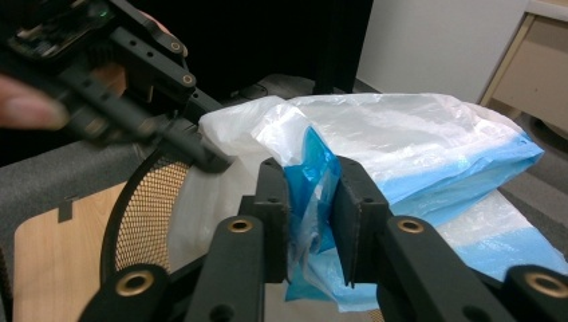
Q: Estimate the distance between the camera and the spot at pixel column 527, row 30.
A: approximately 109.7 cm
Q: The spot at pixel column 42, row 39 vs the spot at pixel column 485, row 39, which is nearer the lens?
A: the spot at pixel column 42, row 39
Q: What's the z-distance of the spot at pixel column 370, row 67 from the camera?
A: approximately 178.0 cm
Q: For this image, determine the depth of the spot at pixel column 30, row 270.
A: approximately 42.7 cm
